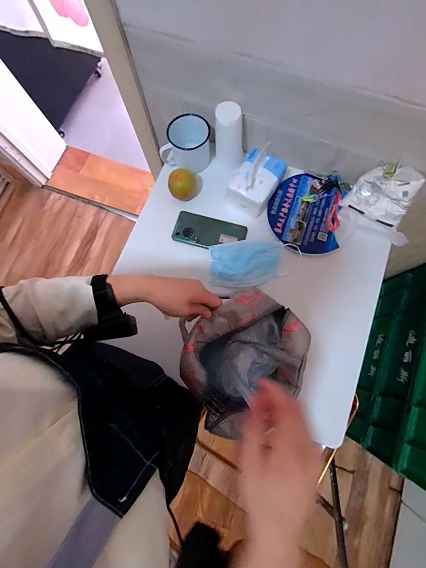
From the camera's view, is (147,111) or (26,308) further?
(147,111)

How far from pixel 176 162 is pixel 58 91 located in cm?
110.3

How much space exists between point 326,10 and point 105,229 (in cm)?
127.6

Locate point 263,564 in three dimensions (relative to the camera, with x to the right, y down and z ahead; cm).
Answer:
(4.4, 24.2, 21.8)

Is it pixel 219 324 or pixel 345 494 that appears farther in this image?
pixel 345 494

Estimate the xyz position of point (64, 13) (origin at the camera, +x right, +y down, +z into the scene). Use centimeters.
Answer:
(-41.0, -74.9, 72.5)

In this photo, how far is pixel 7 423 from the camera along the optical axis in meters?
0.18

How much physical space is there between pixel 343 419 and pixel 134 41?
34.10 inches

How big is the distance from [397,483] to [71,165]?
2267mm

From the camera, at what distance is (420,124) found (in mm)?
459

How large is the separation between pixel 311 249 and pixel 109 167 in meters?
1.32

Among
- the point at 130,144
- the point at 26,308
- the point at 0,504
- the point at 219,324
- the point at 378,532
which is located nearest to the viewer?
the point at 0,504

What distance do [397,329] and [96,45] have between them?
1286 mm

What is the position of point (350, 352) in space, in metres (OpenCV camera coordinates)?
(0.296, 0.146, 0.550)

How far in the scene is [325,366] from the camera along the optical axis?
56.0 cm

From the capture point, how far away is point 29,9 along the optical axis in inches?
31.03

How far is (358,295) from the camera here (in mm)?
574

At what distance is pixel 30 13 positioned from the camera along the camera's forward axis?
0.80 meters

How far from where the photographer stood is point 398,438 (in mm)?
634

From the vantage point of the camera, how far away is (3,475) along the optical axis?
156 mm

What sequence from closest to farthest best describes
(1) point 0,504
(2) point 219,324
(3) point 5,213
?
(1) point 0,504 → (2) point 219,324 → (3) point 5,213

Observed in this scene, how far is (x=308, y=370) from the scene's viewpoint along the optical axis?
22.44 inches

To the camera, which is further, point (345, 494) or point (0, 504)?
point (345, 494)
